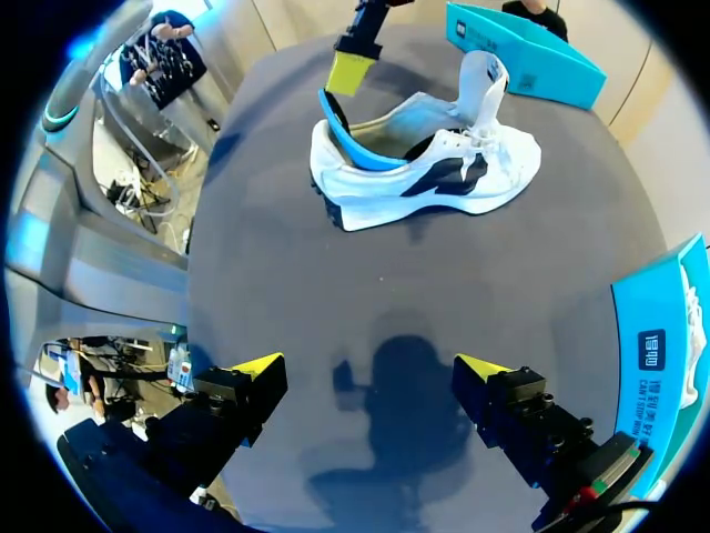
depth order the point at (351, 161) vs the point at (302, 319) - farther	The point at (302, 319).
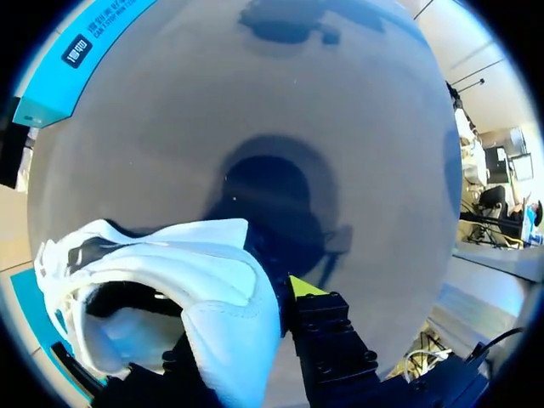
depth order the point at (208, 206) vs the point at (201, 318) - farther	The point at (208, 206).
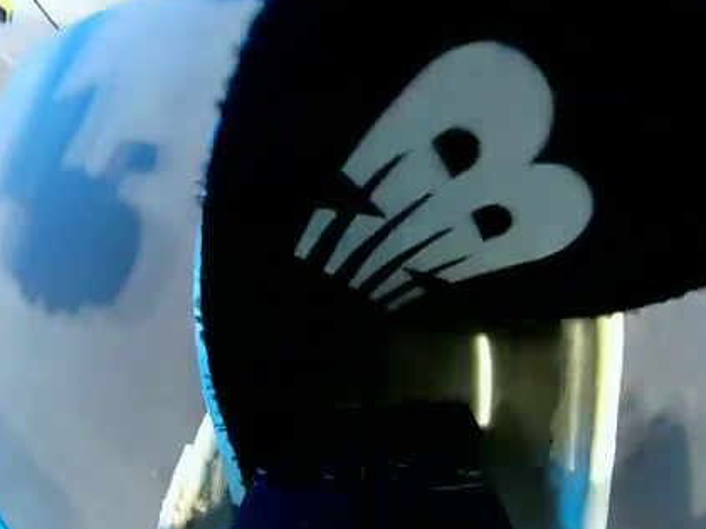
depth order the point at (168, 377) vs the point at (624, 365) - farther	The point at (168, 377).
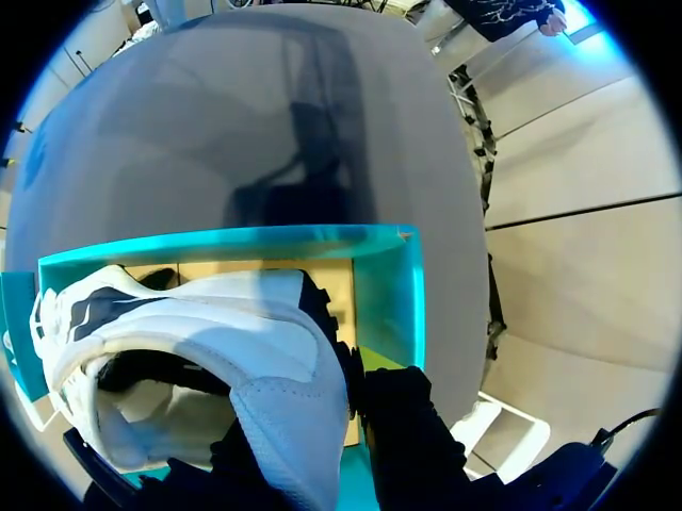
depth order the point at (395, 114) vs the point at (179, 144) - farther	The point at (395, 114).
